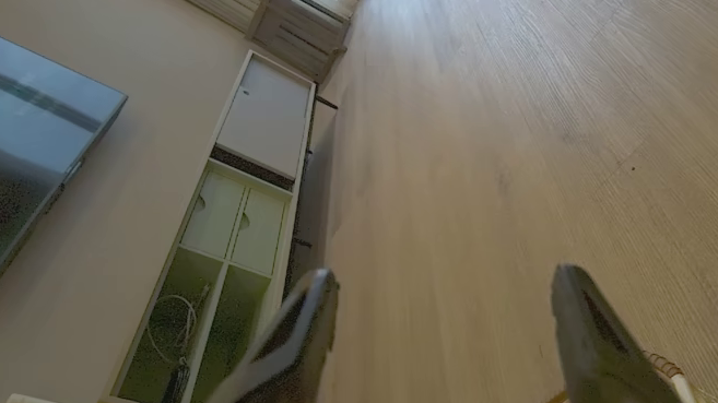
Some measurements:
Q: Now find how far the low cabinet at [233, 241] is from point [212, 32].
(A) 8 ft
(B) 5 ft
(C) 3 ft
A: (A)
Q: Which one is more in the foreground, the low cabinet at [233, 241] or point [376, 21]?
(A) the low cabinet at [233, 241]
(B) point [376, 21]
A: (A)
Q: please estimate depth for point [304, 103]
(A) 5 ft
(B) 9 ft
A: (B)
